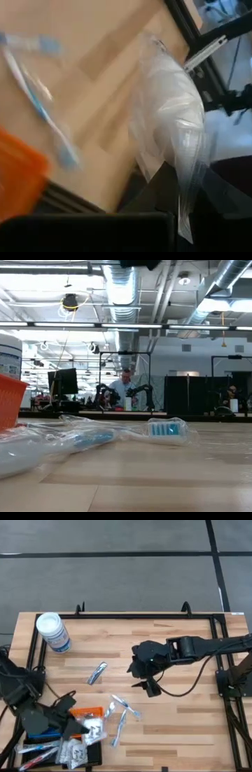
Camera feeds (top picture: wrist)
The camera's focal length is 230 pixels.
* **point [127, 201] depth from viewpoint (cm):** 39
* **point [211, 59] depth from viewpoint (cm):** 70
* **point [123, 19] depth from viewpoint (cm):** 47
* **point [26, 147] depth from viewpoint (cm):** 24
